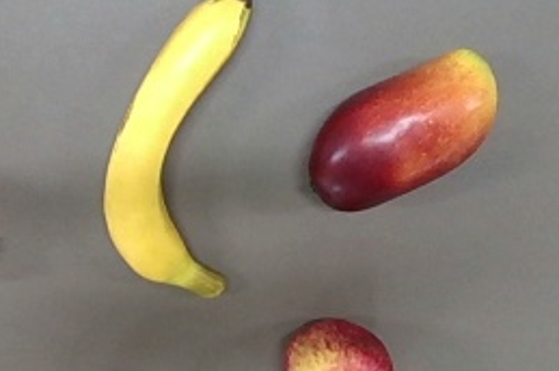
<question>Point to a mango-like fruit, then give the depth in cm.</question>
<answer>404,126, 46.2 cm</answer>
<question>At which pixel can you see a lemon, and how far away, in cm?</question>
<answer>I don't see the lemon anywhere in the frame.</answer>
